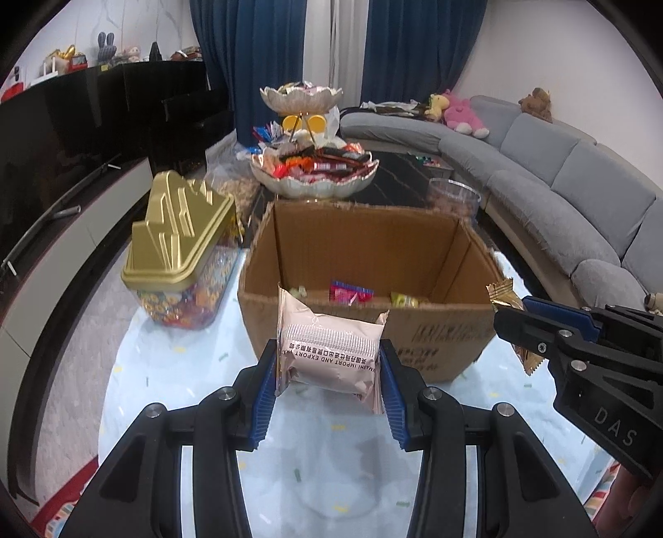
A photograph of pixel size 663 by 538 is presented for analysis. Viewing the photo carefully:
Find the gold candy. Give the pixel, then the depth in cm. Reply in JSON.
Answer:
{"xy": [502, 292], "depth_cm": 12.5}

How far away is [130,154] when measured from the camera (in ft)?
3.825

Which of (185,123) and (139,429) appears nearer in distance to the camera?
(139,429)

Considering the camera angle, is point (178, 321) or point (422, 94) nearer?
point (178, 321)

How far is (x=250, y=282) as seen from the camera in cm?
20.0

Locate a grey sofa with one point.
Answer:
(580, 199)

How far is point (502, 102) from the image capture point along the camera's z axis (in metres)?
1.538

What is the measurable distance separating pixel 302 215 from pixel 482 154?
1.541 meters

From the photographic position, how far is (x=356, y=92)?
2.027m

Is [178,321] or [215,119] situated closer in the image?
[178,321]

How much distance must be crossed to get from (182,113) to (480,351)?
1.976m

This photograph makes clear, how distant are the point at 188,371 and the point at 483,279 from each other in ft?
1.201

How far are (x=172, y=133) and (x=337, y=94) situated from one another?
155.7 cm

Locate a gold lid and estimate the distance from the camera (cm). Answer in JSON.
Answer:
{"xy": [182, 248], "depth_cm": 27.0}

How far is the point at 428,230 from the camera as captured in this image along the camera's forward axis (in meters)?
0.292

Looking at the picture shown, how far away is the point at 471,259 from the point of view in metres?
0.260

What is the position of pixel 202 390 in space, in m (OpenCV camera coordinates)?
(-0.153, 0.132, 0.262)

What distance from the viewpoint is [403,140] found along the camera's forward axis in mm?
1631

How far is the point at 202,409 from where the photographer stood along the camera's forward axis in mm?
66

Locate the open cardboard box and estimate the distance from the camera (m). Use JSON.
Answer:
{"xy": [404, 338], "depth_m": 0.199}

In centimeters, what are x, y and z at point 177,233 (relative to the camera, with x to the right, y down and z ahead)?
(-19.0, -6.1, 27.6)

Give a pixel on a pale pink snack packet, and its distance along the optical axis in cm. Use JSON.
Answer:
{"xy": [330, 356], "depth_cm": 9.9}
